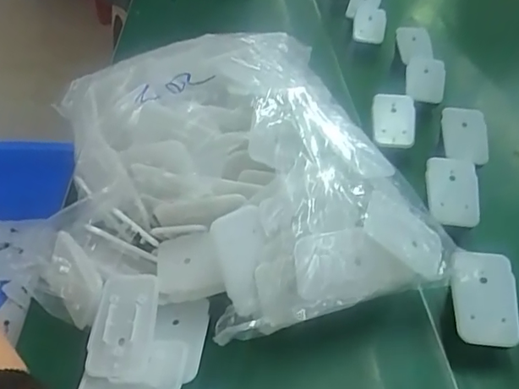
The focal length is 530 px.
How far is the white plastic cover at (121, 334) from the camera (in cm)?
36.0
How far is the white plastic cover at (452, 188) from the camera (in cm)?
46.4
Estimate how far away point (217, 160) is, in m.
0.365
